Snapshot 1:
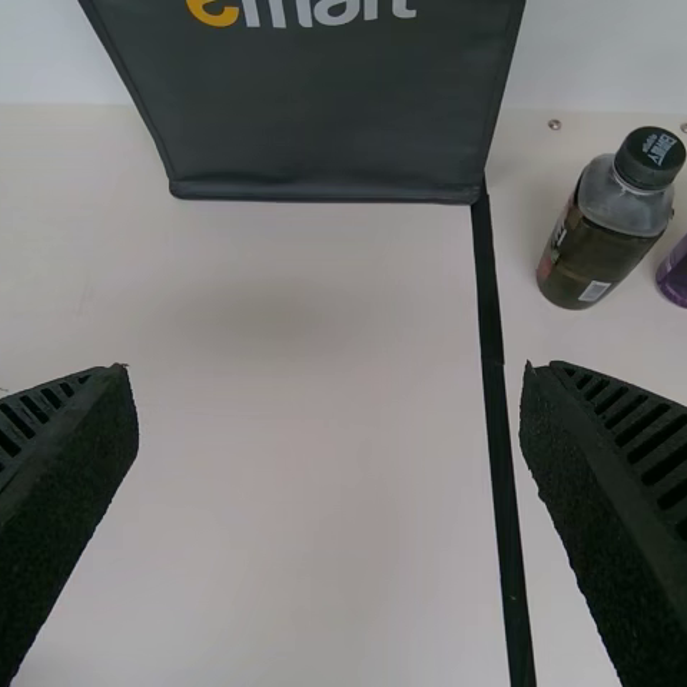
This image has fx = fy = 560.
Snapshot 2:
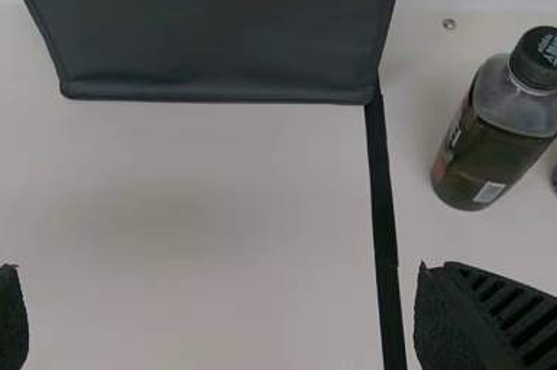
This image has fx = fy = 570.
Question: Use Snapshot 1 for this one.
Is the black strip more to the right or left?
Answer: Right

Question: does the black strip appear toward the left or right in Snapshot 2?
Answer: Right

